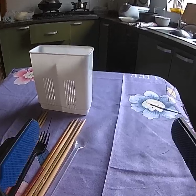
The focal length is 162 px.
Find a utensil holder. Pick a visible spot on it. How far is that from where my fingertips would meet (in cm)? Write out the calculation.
Where the fingertips would meet: pixel (104, 121), depth ≈ 12.9 cm
Utensil holder: pixel (62, 82), depth ≈ 35.5 cm
Forward = object depth - fingertip depth = 35.5 - 12.9 = 22.6 cm
Right of the fingertips ≈ -9.1 cm
Down from the fingertips ≈ -2.4 cm
Distance = √(forward² + right² + down²) = √(22.6² + (-9.1)² + (-2.4)²) = 24.5 cm
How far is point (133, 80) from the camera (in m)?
0.566
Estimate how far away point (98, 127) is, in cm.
35.7
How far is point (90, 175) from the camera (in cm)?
24.3
